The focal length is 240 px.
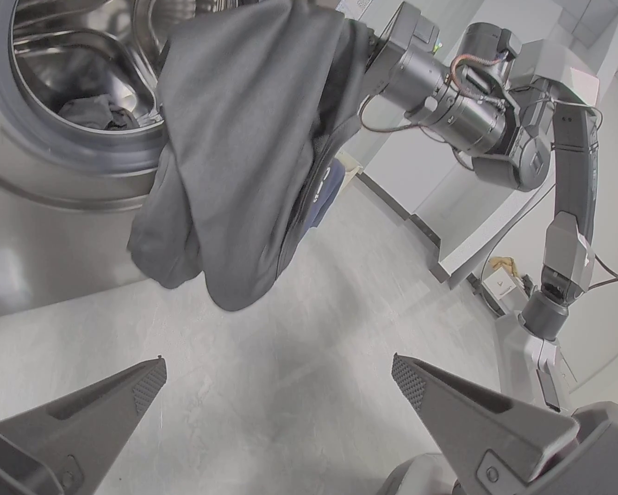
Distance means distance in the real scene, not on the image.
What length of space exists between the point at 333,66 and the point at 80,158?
0.960 feet

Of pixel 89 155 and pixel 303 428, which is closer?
pixel 89 155

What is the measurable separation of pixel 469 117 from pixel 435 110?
0.101 feet

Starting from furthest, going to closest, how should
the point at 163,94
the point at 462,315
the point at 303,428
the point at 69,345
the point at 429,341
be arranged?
the point at 462,315 > the point at 429,341 > the point at 303,428 > the point at 69,345 > the point at 163,94

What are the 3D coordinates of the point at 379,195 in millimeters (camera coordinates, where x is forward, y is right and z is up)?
(2512, 755, 548)

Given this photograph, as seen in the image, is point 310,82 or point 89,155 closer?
point 310,82

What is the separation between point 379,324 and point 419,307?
1.495ft

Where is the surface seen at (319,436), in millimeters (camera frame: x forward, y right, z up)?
(462, 35, -424)

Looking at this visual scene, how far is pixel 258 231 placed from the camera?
0.190 m

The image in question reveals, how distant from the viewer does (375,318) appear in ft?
3.018

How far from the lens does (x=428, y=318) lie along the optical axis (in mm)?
1208

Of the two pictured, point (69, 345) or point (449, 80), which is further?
point (69, 345)

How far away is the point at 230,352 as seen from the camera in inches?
19.19

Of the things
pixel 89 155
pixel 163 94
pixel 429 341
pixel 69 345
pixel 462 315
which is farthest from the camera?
pixel 462 315

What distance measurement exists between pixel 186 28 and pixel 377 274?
47.24 inches

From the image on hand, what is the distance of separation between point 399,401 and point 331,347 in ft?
0.985

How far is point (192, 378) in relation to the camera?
39.6 cm

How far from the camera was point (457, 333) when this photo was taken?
132.1 centimetres

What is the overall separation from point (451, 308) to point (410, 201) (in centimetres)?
120.6

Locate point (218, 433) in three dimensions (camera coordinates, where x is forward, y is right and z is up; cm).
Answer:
(35.4, -15.4, -34.4)

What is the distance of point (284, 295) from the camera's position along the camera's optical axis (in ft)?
2.344

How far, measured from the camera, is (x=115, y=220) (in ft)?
0.963

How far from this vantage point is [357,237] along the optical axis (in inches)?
54.92
